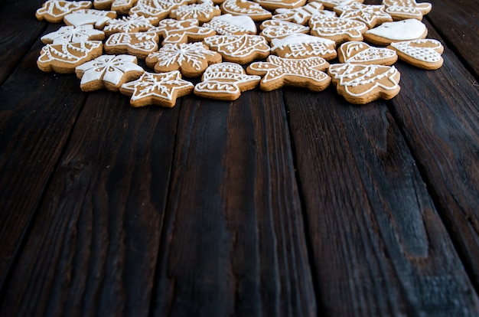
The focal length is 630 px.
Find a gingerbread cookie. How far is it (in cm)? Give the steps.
Location: (291, 73)
Endpoints: (246, 71), (330, 77)
Size in the image = sqrt((330 - 246)^2 + (77 - 71)^2) = 84 px
True size ≈ 8.5 cm
Depth = focal length * true size / size in the image = 630 * 8.5 / 84 = 63.8 cm
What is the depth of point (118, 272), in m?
0.497
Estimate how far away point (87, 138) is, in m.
0.599
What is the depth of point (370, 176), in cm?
55.3
